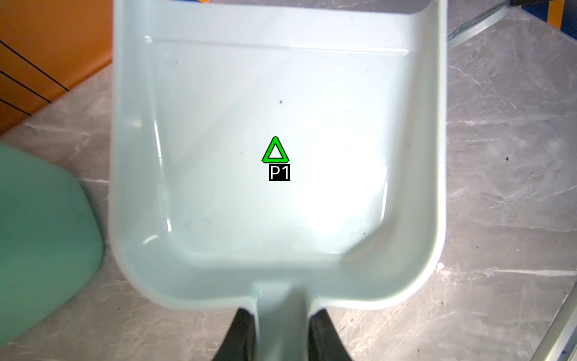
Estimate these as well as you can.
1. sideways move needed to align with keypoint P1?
Left: 2 mm.
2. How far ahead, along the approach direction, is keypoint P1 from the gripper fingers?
About 29 mm.
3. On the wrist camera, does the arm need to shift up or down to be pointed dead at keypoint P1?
Up.
